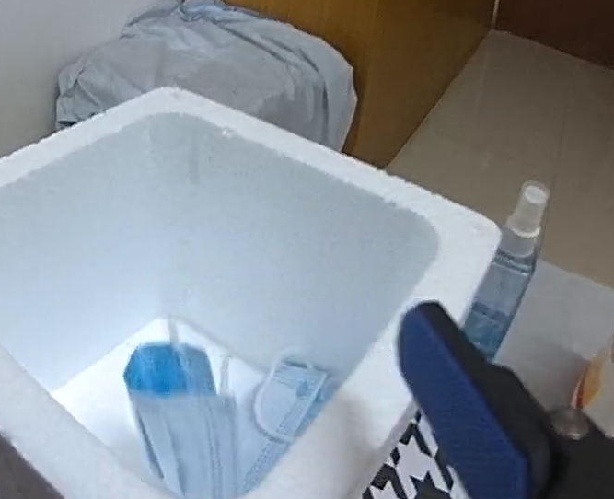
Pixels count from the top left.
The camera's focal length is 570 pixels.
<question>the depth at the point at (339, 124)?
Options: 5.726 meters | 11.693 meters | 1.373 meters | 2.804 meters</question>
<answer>1.373 meters</answer>
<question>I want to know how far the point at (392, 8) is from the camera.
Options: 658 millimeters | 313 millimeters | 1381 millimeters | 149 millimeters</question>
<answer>1381 millimeters</answer>
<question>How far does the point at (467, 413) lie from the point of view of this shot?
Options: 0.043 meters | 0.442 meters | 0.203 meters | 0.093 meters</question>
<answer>0.093 meters</answer>
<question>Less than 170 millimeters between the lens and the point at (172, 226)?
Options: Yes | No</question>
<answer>No</answer>
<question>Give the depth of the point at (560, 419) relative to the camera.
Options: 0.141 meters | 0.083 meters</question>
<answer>0.083 meters</answer>
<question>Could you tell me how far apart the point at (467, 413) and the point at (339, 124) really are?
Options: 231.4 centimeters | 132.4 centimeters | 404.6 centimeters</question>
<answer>132.4 centimeters</answer>
